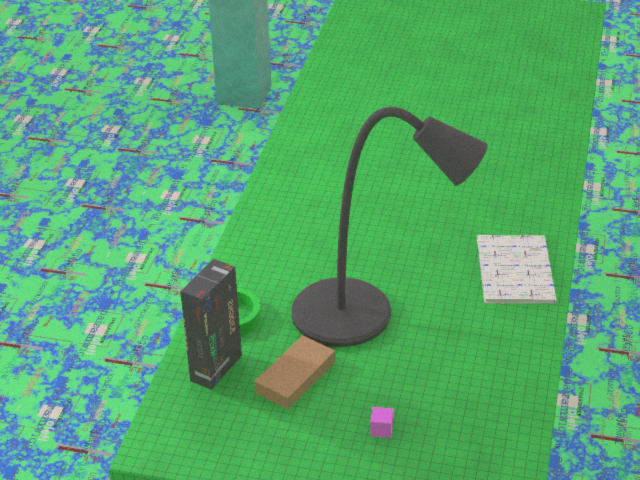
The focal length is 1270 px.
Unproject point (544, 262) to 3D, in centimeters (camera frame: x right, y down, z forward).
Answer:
(38.0, 3.8, 213.9)

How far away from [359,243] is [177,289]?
1398 mm

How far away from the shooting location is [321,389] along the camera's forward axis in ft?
6.309

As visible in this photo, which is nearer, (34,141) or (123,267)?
(123,267)

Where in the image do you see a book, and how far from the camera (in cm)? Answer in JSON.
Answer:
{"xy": [515, 269], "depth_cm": 212.6}

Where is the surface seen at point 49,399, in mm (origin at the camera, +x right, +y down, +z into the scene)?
(-681, 402, 3186)

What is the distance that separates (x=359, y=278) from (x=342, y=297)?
0.113 metres

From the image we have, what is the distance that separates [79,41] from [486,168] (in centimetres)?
262.1

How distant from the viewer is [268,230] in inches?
88.10

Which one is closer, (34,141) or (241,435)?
(241,435)

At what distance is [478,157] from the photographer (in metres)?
1.782

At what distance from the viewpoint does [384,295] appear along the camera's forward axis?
2068 mm

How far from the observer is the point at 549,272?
2118 mm

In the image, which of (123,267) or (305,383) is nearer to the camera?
(305,383)

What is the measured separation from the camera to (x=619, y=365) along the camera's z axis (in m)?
3.247

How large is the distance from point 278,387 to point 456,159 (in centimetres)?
43.4

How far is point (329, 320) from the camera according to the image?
2.020 m

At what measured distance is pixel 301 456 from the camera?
1.817m
